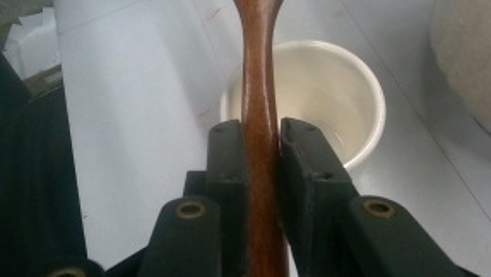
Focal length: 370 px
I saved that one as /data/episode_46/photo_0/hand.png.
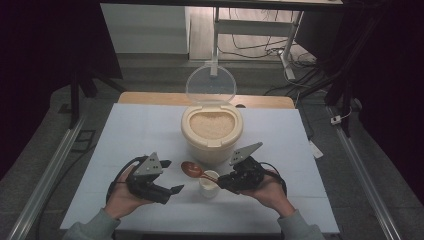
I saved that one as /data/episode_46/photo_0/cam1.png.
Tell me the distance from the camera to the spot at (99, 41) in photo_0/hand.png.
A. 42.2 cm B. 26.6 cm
B.
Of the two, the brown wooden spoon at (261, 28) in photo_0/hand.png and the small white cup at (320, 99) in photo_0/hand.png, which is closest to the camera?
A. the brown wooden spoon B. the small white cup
A.
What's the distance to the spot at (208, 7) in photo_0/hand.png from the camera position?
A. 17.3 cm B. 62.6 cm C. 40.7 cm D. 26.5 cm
D.
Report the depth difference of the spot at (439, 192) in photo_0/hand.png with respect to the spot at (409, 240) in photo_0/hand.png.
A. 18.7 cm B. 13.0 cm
B.
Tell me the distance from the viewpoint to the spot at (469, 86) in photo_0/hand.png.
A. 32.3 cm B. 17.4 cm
B.
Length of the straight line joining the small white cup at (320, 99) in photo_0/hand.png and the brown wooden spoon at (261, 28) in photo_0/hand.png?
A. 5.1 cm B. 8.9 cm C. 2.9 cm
B.
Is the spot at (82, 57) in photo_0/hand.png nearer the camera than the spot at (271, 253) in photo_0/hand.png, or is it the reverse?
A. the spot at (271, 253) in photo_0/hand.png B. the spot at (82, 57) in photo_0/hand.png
A.
